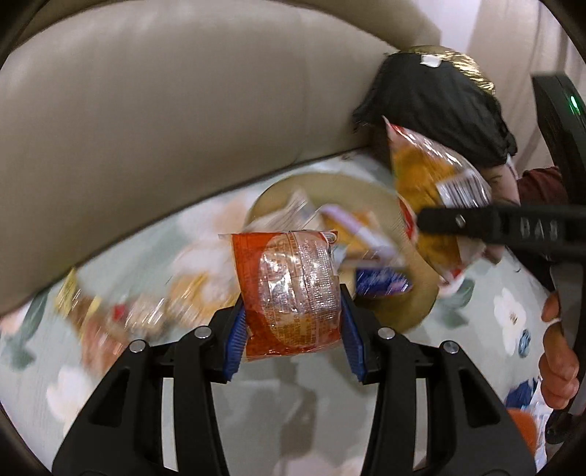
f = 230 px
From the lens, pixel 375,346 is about 71 mm away.
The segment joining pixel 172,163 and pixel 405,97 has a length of 447 mm.
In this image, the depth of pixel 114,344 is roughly 149 mm.
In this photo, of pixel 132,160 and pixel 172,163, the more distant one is pixel 172,163.
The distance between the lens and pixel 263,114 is 305 mm.
